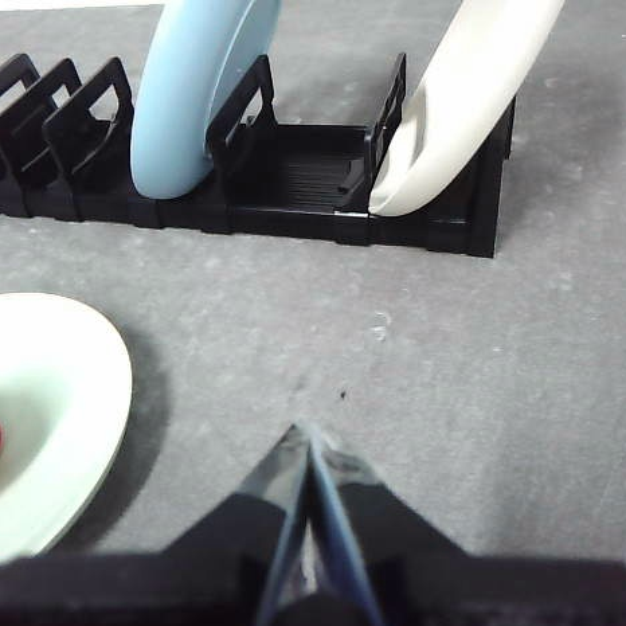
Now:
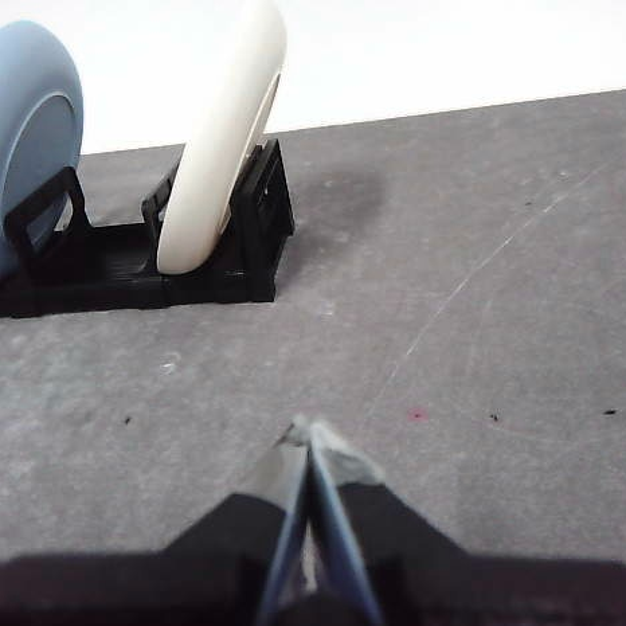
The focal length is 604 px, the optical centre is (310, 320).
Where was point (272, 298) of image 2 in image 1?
[491, 254]
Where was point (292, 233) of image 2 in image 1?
[508, 156]
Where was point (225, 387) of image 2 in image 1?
[447, 372]
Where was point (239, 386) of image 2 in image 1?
[464, 374]
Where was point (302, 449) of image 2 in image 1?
on the gripper
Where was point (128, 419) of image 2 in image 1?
[343, 394]
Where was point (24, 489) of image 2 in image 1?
[248, 461]
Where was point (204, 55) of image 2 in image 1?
out of view
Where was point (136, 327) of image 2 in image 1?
[336, 268]
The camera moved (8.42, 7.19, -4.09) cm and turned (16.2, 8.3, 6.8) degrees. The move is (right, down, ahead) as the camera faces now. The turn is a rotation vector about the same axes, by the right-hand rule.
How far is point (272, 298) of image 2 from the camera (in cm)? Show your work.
Match in image 1: (491, 254)
Lens distortion: small
With the camera's turn undone = (491, 254) rotated by (-16.2, -8.3, -6.8) degrees = (401, 410)
Disparity in x = 401 − 272 = 129 px
Pixels from centre = 401 − 310 = 91 px
Depth = (focal length × move right − pixels from centre × move ahead) ÷ disparity = (604 × 8.42 − 91 × (-4.09)) ÷ 129 = (5085.68 − (-372.19)) ÷ 129 = 5457.87 ÷ 129 = 42.3 cm
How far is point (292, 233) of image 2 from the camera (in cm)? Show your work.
Match in image 1: (508, 156)
Lens distortion: small
With the camera's turn undone = (508, 156) rotated by (-16.2, -8.3, -6.8) degrees = (400, 317)
Disparity in x = 400 − 292 = 108 px
Pixels from centre = 400 − 310 = 90 px
Depth = (focal length × move right − pixels from centre × move ahead) ÷ disparity = (604 × 8.42 − 90 × (-4.09)) ÷ 108 = (5085.68 − (-368.1)) ÷ 108 = 5453.78 ÷ 108 = 50.5 cm
